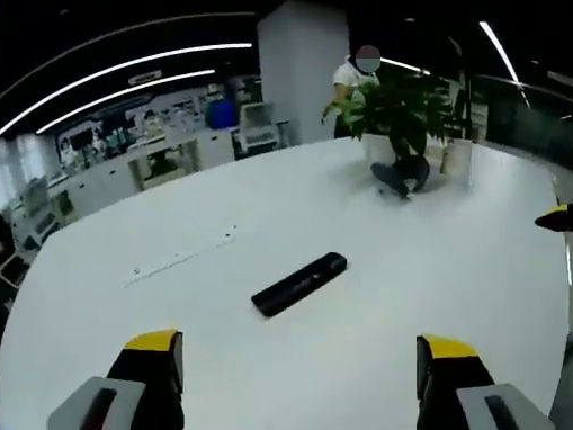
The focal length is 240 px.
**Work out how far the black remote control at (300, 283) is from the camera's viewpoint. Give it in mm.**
around 319 millimeters

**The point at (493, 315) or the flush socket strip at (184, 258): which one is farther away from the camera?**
the flush socket strip at (184, 258)

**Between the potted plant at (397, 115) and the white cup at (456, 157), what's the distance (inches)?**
around 8.9 inches

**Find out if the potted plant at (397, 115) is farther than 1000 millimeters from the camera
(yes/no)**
no

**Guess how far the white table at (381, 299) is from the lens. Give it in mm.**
around 284 millimeters

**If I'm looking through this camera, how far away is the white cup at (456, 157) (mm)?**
around 548 millimeters

